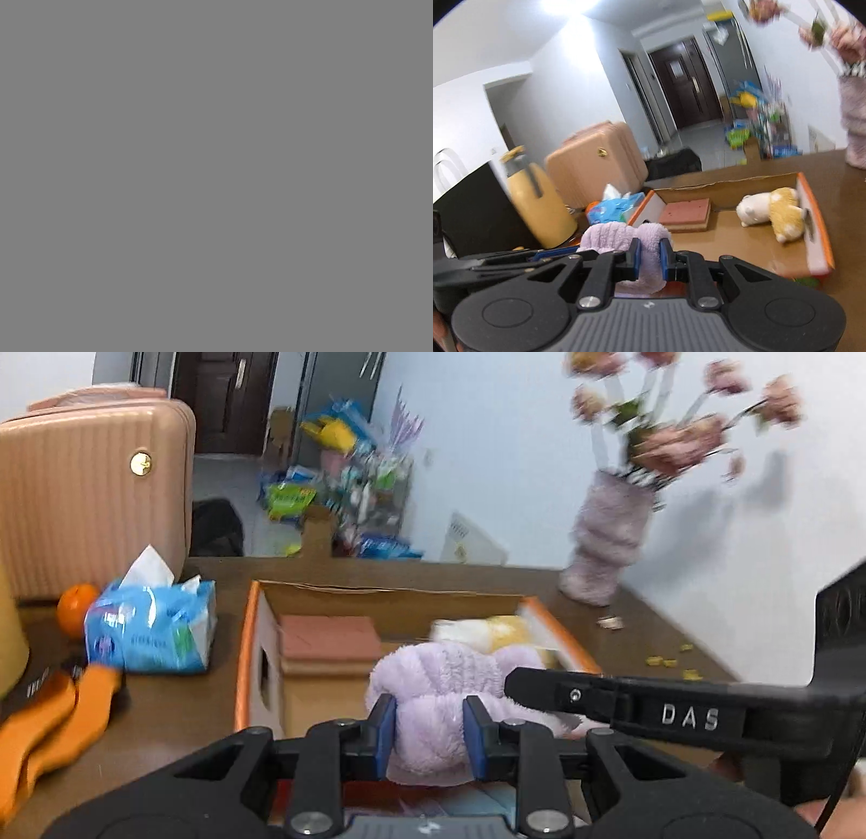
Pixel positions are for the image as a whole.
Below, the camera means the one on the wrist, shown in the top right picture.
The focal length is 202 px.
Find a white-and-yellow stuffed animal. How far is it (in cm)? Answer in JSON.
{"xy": [771, 211], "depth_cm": 30.0}
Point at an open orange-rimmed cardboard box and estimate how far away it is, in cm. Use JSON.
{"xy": [817, 225], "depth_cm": 20.3}
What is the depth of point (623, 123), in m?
0.608
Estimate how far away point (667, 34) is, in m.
3.463
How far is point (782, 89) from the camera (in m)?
1.397
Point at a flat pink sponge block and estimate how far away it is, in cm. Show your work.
Location: (686, 214)
Edge pixels: (658, 220), (709, 214)
Size in the image = √((709 - 658)² + (220 - 214)²) = 51 px
Actual size ≈ 10.7 cm
Distance = focal length × actual size / size in the image = 202 × 10.7 / 51 = 42.4 cm
